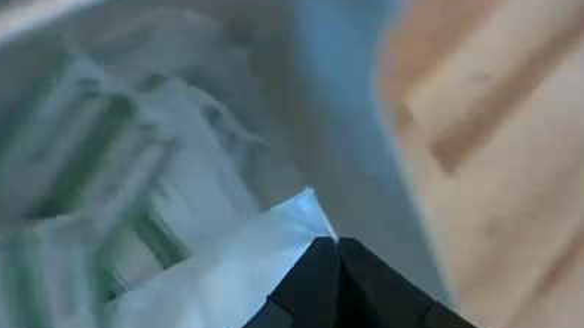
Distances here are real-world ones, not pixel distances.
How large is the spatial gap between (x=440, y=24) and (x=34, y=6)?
0.148 meters

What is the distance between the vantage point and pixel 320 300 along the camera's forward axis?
74 mm

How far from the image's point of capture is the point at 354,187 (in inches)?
7.40

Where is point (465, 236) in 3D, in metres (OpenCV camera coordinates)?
(0.082, 0.035, 0.225)

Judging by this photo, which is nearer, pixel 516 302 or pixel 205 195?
pixel 205 195

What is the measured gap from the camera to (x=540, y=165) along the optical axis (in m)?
0.243

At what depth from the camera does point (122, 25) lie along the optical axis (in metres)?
0.143

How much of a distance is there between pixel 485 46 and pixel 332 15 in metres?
0.080

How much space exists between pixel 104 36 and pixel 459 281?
186 mm

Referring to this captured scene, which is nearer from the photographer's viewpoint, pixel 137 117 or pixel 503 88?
pixel 137 117

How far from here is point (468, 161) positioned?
0.219m

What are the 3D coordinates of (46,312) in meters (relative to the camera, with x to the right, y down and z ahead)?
(-0.071, 0.043, 0.138)

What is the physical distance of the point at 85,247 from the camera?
142mm

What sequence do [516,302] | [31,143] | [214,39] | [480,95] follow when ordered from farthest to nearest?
[516,302], [480,95], [214,39], [31,143]

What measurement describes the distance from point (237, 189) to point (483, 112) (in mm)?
123

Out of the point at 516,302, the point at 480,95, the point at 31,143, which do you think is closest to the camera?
the point at 31,143

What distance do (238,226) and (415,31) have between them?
0.344 ft

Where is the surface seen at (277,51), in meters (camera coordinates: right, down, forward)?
(-0.005, -0.038, 0.166)

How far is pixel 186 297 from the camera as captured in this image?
15.0 cm

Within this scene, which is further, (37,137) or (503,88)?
(503,88)

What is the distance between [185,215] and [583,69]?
0.216 metres

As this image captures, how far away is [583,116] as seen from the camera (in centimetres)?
25.3

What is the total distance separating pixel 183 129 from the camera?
153 mm
